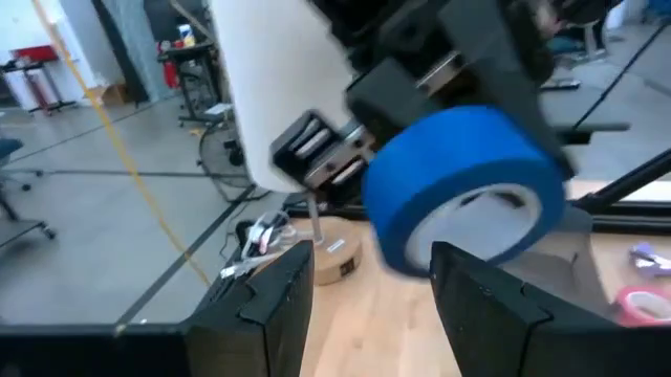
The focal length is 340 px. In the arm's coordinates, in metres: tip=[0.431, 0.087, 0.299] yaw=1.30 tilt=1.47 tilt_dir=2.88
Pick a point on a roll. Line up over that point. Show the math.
Roll: at (461, 189)
Where the gripper would land: (369, 251)
Error right in the picture ≈ 0.026 m
Error up in the picture ≈ -0.007 m (measured in the arm's xy plane; from this camera angle, the point appears above the landing spot)
Picture right, in the arm's axes = (cos(yaw), sin(yaw)) = (cos(1.30), sin(1.30)) = (0.267, 0.964)
Picture up, in the arm's axes = (-sin(yaw), cos(yaw)) = (-0.964, 0.267)
Move = error right × picture right + error up × picture up = 0.026 × (0.267, 0.964) + (-0.007) × (-0.964, 0.267) = (0.014, 0.023) m
Target = tip + move = (0.431, 0.087) + (0.014, 0.023) = (0.445, 0.110) m
Distance to move = √(0.014² + 0.023²) = 0.027 m
Lined up already (within 0.02 m)? 0.027 ≥ 0.02, so no
